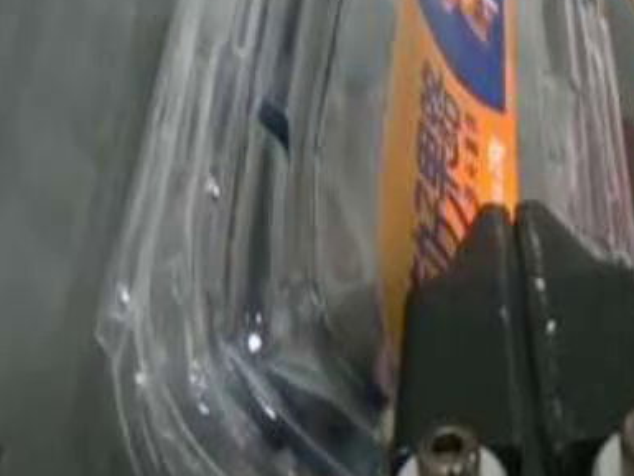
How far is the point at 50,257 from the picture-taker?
111 mm

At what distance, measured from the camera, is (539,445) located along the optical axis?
0.100 metres

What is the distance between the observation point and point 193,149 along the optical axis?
0.138 meters

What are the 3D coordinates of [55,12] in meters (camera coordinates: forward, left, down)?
(0.125, 0.038, -0.025)

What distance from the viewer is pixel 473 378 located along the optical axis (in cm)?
10.8

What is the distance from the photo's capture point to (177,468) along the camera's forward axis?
0.399 feet

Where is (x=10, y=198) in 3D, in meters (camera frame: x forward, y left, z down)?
(0.109, 0.038, -0.004)

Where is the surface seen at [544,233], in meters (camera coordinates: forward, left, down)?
(0.133, -0.038, -0.001)

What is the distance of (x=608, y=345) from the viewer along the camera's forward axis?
107 millimetres

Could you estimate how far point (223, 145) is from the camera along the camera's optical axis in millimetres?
141

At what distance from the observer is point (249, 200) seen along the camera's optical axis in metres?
0.140

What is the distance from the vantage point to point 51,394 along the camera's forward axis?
105mm
